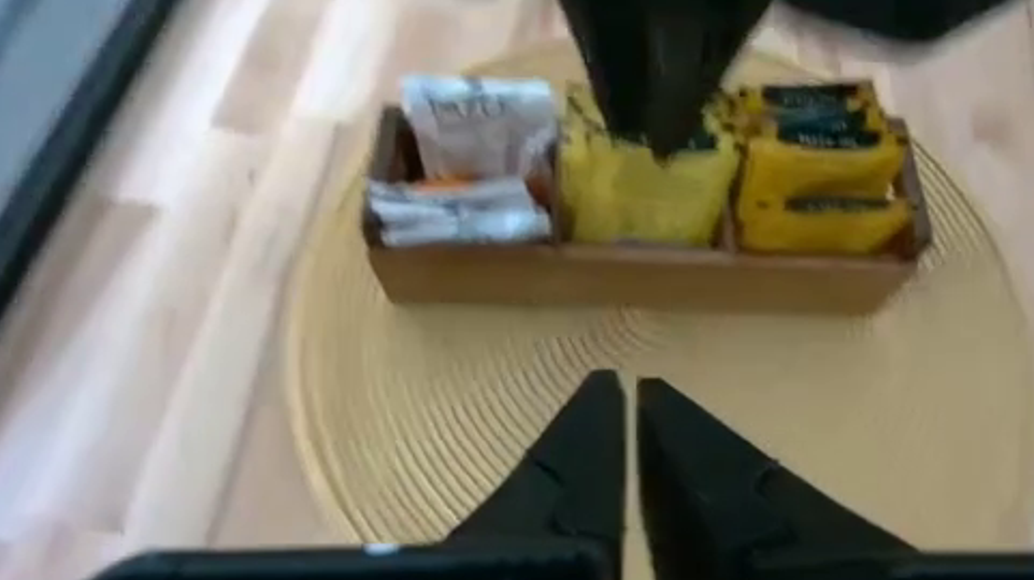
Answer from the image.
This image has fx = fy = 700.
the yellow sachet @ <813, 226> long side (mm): 67
